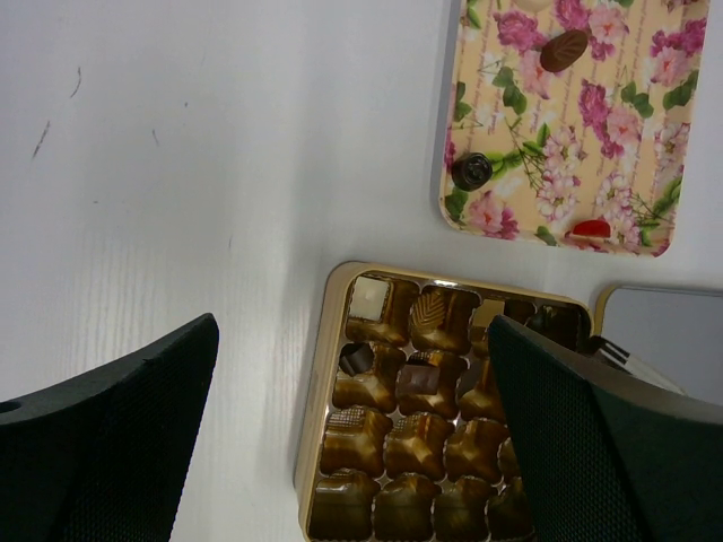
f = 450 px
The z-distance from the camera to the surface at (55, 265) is 27.3 cm.
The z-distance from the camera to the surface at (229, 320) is 30.0 cm.
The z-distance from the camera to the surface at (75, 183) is 27.2 cm.
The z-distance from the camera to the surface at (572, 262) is 36.2 cm.
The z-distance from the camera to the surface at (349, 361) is 29.0 cm.
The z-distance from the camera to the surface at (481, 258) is 34.2 cm.
